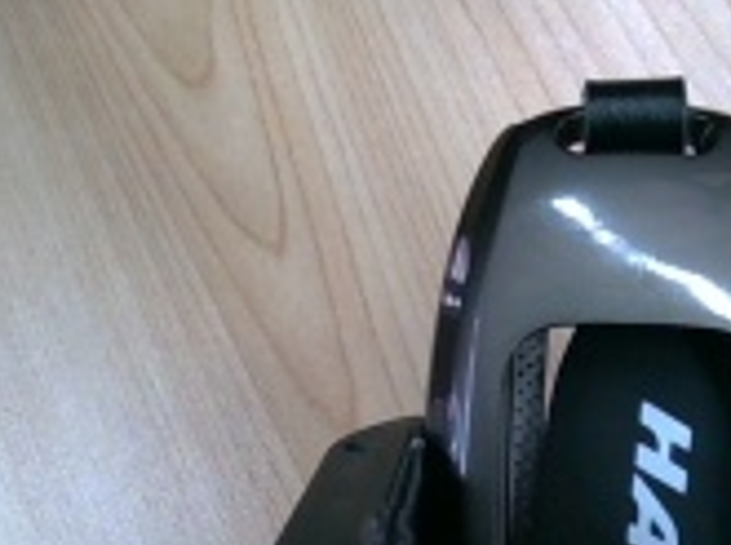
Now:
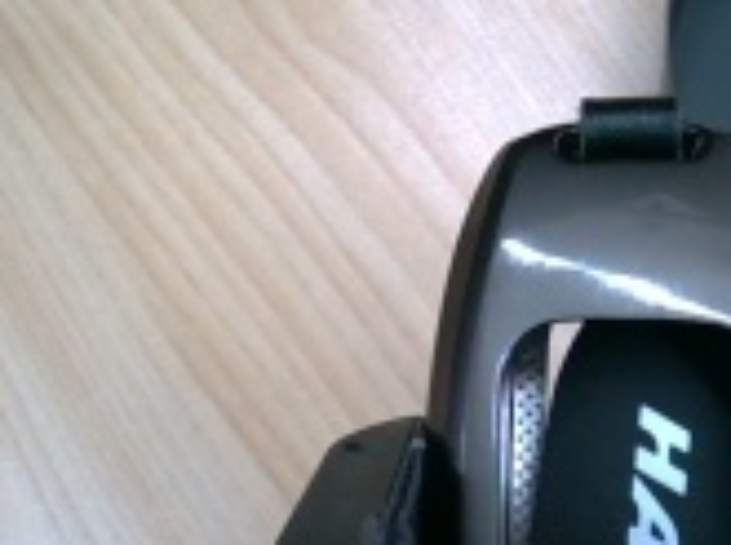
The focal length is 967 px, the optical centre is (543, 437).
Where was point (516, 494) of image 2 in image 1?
moved
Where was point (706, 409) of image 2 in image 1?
moved
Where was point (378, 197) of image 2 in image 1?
out of view
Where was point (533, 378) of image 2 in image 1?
moved
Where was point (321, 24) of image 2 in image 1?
out of view
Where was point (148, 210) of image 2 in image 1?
hidden
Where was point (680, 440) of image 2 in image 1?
moved
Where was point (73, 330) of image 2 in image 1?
hidden
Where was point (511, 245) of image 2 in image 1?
moved
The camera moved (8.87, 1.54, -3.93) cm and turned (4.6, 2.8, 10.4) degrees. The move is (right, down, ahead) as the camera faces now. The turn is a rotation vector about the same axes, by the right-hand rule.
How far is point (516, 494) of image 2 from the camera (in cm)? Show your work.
In image 1: it moved, so can't triangulate
Estimated depth: about 8.6 cm
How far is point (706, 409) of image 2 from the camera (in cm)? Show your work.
In image 1: it moved, so can't triangulate
Estimated depth: about 8.4 cm
